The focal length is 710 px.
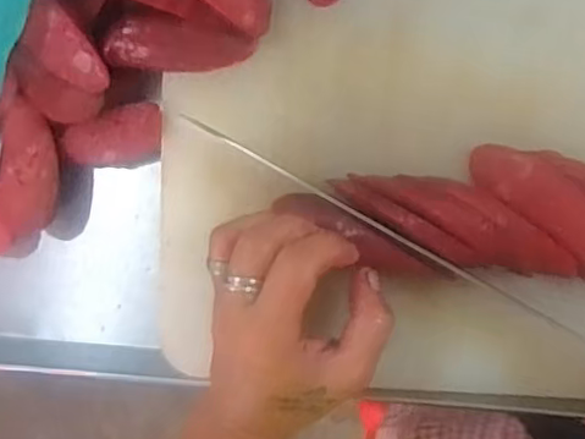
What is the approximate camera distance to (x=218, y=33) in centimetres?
38.9

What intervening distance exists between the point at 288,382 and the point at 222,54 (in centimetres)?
17.8

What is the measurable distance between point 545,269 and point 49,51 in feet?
0.936

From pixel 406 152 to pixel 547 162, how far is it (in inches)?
2.91

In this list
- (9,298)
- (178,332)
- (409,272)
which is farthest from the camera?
(9,298)

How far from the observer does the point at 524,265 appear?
333mm

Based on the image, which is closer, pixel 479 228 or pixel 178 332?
pixel 479 228

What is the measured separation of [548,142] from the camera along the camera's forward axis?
360 millimetres

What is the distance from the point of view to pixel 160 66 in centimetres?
39.8

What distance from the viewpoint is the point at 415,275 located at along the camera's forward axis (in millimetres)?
364

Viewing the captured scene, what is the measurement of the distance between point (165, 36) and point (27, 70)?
3.19 inches

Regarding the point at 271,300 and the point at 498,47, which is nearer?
the point at 271,300

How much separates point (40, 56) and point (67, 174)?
0.067 m

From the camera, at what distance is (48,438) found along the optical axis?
4.400 feet

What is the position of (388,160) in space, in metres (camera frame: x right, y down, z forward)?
(0.051, -0.031, 0.373)

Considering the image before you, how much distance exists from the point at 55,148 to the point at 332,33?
174 mm

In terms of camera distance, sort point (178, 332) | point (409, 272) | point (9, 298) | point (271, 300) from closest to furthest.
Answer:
point (271, 300)
point (409, 272)
point (178, 332)
point (9, 298)

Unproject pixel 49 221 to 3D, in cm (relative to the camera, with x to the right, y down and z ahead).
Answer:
(-14.0, 0.2, 44.0)

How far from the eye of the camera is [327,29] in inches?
15.11

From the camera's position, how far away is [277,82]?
1.265 ft

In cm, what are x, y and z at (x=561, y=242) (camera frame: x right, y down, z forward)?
(12.9, 1.1, 33.0)

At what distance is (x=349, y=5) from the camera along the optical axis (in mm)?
381

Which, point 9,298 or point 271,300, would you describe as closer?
point 271,300
